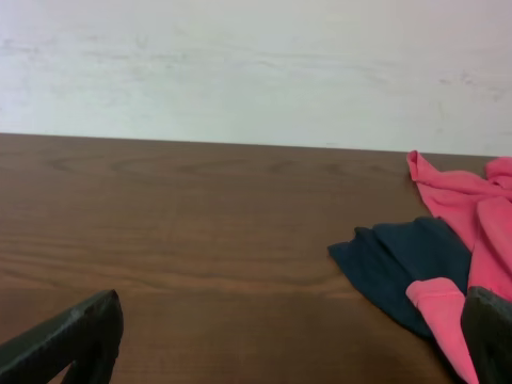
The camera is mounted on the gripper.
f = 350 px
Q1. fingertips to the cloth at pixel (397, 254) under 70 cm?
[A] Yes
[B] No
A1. A

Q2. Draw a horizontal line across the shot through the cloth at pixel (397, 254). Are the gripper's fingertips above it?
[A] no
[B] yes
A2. A

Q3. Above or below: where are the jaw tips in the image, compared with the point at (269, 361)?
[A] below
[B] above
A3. B

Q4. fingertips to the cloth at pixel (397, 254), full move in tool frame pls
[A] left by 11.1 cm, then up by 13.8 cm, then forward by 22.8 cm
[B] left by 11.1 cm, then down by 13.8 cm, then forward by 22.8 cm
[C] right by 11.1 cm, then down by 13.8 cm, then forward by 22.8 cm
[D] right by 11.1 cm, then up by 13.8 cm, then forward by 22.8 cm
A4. C

